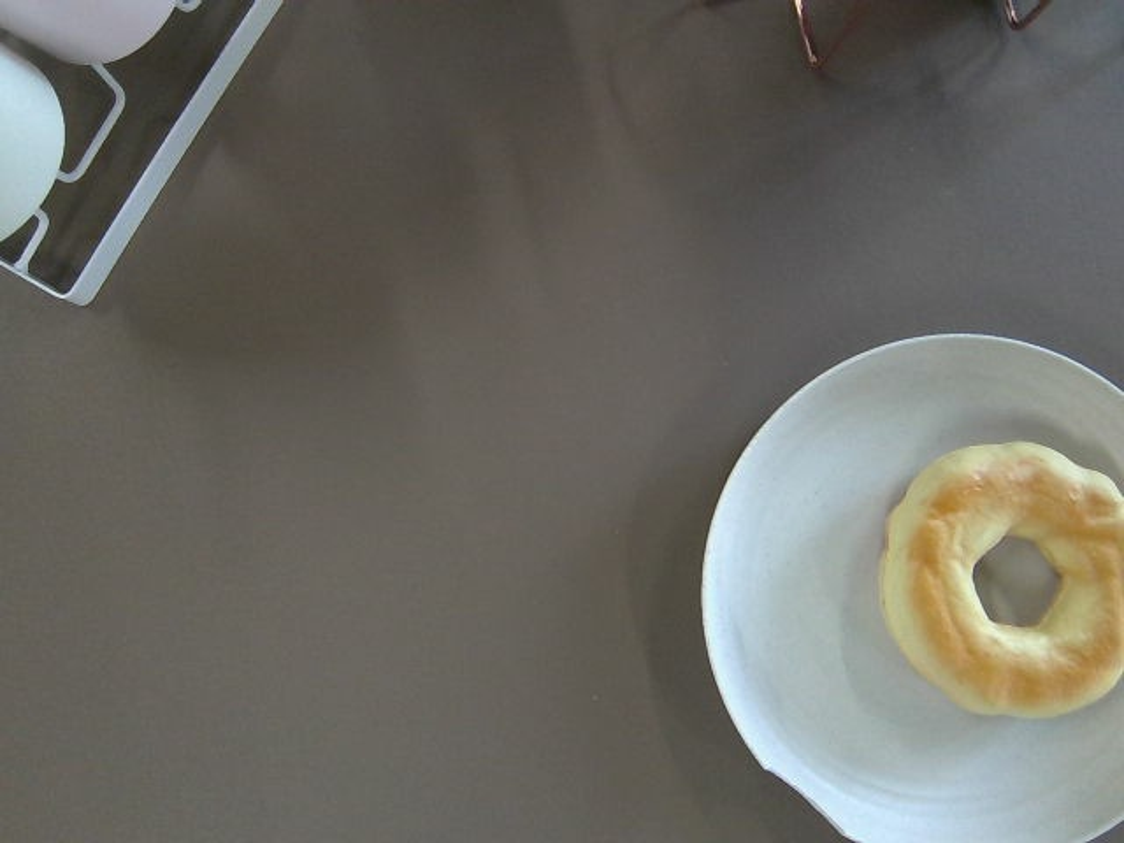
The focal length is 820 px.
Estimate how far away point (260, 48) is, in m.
0.347
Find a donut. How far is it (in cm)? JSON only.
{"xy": [986, 492], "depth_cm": 30.7}
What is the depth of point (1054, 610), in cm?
31.4
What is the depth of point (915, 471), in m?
0.334
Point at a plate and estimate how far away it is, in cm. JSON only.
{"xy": [829, 706], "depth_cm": 32.6}
